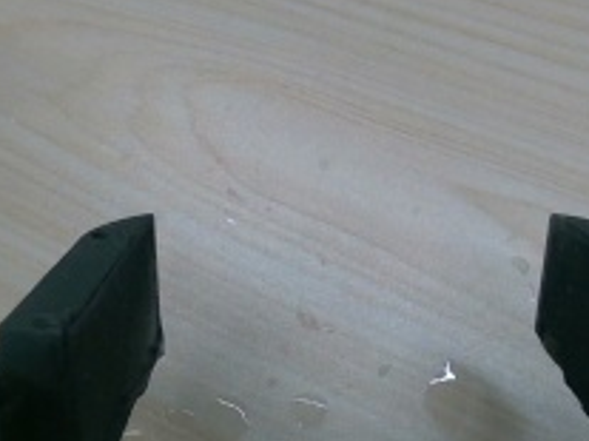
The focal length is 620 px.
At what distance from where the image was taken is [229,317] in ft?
0.409

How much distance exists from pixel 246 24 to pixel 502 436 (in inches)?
4.78

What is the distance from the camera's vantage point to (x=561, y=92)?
159 millimetres

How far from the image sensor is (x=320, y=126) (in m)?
0.151

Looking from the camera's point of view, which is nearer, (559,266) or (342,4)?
(559,266)

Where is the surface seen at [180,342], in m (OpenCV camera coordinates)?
(-0.022, 0.024, 0.121)

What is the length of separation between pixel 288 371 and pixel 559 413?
5.1cm

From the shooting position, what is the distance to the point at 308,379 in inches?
4.65

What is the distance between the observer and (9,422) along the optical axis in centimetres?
6.9

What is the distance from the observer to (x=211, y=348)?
12.1 centimetres

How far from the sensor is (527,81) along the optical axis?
0.162 meters

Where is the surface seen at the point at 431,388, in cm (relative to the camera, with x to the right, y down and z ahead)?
(2.6, 3.2, 11.8)

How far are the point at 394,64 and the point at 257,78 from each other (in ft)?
0.120

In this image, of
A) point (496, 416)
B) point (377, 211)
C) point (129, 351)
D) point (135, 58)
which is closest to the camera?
point (129, 351)

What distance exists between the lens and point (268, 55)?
0.164 metres

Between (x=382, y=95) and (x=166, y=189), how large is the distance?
60 mm

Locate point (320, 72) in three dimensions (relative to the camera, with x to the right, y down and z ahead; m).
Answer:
(0.007, -0.039, 0.161)

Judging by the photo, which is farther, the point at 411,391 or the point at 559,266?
the point at 411,391

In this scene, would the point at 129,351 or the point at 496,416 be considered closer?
the point at 129,351

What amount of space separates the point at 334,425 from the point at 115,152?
8.0 centimetres

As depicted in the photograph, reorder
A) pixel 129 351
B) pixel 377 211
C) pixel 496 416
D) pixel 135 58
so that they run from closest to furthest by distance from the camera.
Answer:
pixel 129 351 → pixel 496 416 → pixel 377 211 → pixel 135 58

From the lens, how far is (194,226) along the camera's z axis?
135 millimetres
